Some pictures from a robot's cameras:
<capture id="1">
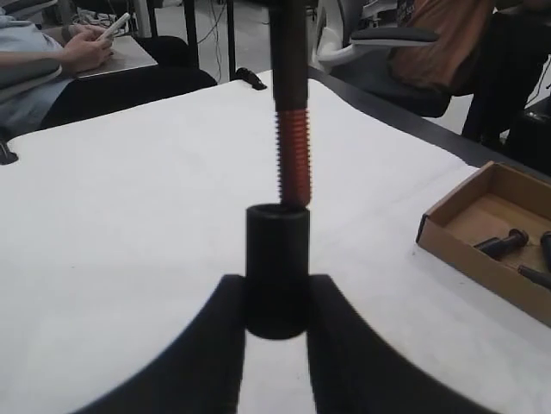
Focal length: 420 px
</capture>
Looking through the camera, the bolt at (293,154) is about 4.4 in away.
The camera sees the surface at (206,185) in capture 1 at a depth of 20.6 in.
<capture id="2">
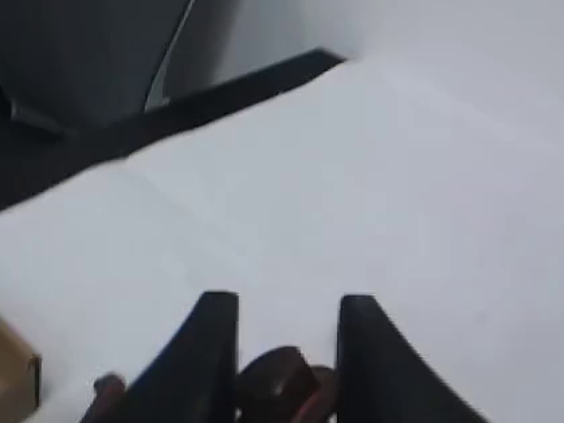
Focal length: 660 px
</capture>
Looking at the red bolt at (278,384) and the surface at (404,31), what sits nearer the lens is the red bolt at (278,384).
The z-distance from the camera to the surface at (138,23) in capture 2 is 36.5 in.
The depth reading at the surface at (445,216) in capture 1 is 18.1 in.
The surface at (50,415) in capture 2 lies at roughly 16.1 in from the camera.
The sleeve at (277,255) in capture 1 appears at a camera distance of 4.3 in.
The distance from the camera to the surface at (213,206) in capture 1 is 19.3 in.
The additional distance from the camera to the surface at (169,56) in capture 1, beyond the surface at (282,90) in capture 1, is 48.9 in.
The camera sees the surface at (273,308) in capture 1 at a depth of 4.4 in.
